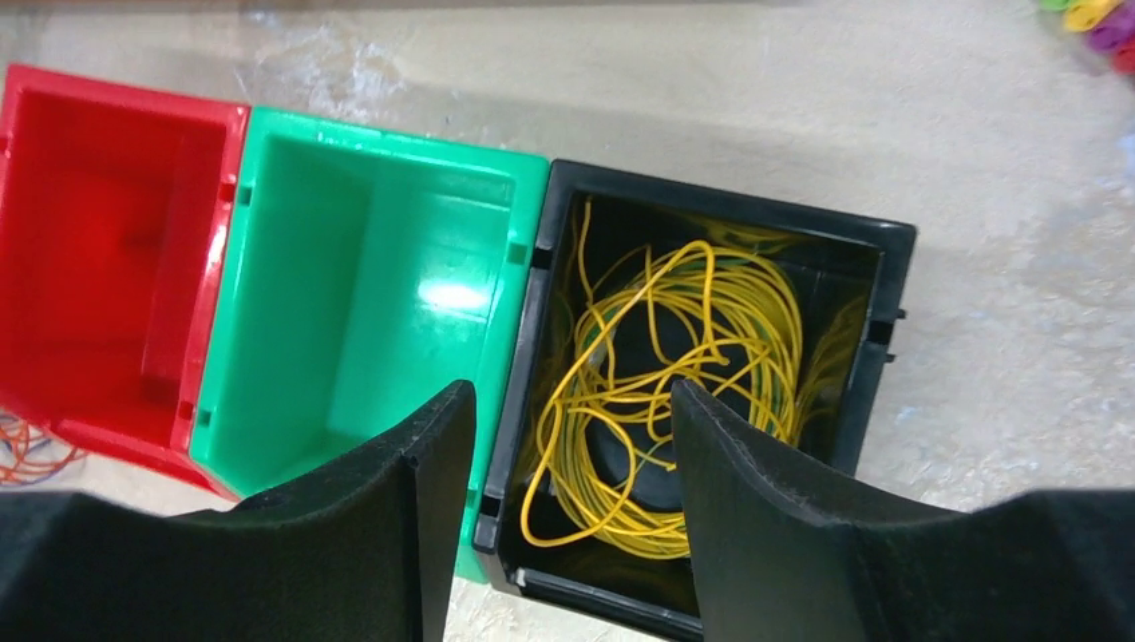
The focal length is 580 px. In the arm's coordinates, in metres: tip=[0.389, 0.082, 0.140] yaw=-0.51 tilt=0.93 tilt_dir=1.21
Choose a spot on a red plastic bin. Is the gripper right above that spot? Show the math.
Red plastic bin: at (119, 163)
Going straight down, the gripper lands at: (624, 369)
Offset right in the image: about -0.247 m
Offset up in the image: about 0.100 m
Image right, in the arm's axes = (cos(yaw), sin(yaw)) = (cos(-0.51), sin(-0.51)) = (0.873, -0.488)
Image up, in the arm's axes = (-sin(yaw), cos(yaw)) = (0.488, 0.873)
Move = offset right * image right + offset up * image up = -0.247 * (0.873, -0.488) + 0.100 * (0.488, 0.873) = (-0.167, 0.208) m
New position = tip + move = (0.389, 0.082) + (-0.167, 0.208) = (0.222, 0.290) m
Length of the move = sqrt((-0.167)^2 + 0.208^2) = 0.267 m
Lined up (within 0.02 m)? 0.267 >= 0.02, so no
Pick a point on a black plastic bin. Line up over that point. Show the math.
Black plastic bin: at (845, 257)
Going straight down, the gripper lands at: (624, 369)
Offset right in the image: about 0.081 m
Offset up in the image: about 0.041 m
Image right, in the arm's axes = (cos(yaw), sin(yaw)) = (cos(-0.51), sin(-0.51)) = (0.873, -0.488)
Image up, in the arm's axes = (-sin(yaw), cos(yaw)) = (0.488, 0.873)
Move = offset right * image right + offset up * image up = 0.081 * (0.873, -0.488) + 0.041 * (0.488, 0.873) = (0.091, -0.004) m
New position = tip + move = (0.389, 0.082) + (0.091, -0.004) = (0.480, 0.078) m
Length of the move = sqrt(0.091^2 + (-0.004)^2) = 0.091 m
Lined up already (within 0.02 m)? 0.091 >= 0.02, so no
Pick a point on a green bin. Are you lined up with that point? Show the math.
Green bin: at (388, 220)
Going straight down, the gripper lands at: (624, 369)
Offset right in the image: about -0.119 m
Offset up in the image: about 0.074 m
Image right, in the arm's axes = (cos(yaw), sin(yaw)) = (cos(-0.51), sin(-0.51)) = (0.873, -0.488)
Image up, in the arm's axes = (-sin(yaw), cos(yaw)) = (0.488, 0.873)
Move = offset right * image right + offset up * image up = -0.119 * (0.873, -0.488) + 0.074 * (0.488, 0.873) = (-0.068, 0.123) m
New position = tip + move = (0.389, 0.082) + (-0.068, 0.123) = (0.321, 0.205) m
Length of the move = sqrt((-0.068)^2 + 0.123^2) = 0.141 m
Lined up (within 0.02 m)? 0.141 >= 0.02, so no
